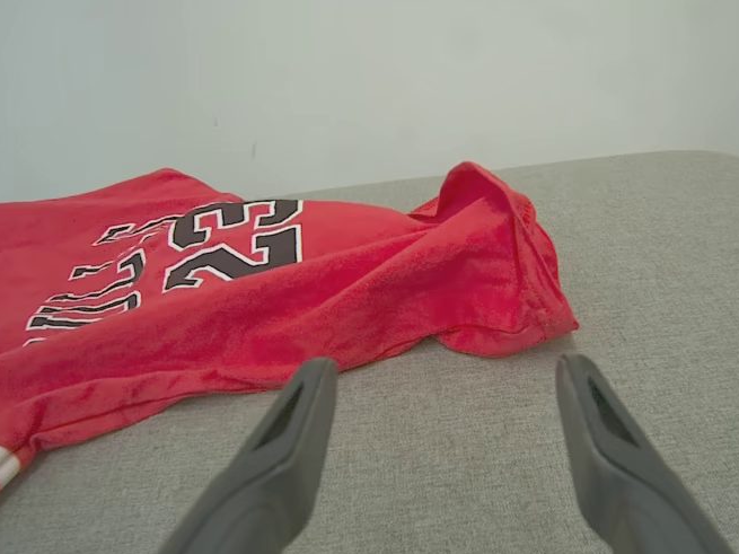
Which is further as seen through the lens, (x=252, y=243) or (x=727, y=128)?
(x=727, y=128)

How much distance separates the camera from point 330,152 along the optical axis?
27.24 inches

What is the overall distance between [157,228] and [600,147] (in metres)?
0.53

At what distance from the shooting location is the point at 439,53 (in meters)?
0.64

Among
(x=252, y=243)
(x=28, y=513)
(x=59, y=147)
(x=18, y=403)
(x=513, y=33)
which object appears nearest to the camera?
(x=28, y=513)

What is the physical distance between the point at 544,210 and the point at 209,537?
36.7cm

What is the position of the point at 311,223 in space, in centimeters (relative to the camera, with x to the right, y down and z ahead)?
(-3.2, -3.0, 33.3)

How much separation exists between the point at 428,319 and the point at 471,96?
0.46 m

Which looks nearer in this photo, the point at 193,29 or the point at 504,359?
the point at 504,359

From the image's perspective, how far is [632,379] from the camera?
23.6 centimetres

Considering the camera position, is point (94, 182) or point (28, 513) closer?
point (28, 513)

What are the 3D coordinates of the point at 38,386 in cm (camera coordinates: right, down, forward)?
(-14.9, 5.0, 27.2)

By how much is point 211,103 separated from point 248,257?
40.5 centimetres

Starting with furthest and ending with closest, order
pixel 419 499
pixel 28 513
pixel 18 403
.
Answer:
pixel 18 403
pixel 28 513
pixel 419 499

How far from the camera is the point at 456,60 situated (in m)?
0.64

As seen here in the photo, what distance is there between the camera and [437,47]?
633 millimetres

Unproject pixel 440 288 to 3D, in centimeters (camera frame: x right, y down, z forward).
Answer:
(3.3, 0.6, 25.9)

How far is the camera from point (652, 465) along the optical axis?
7.3 centimetres

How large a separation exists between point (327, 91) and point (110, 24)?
0.754 ft

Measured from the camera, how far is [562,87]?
645 millimetres

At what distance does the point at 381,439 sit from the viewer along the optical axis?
9.23 inches

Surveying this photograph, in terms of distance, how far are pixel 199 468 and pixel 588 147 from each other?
1.987ft

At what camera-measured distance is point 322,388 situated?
101 millimetres
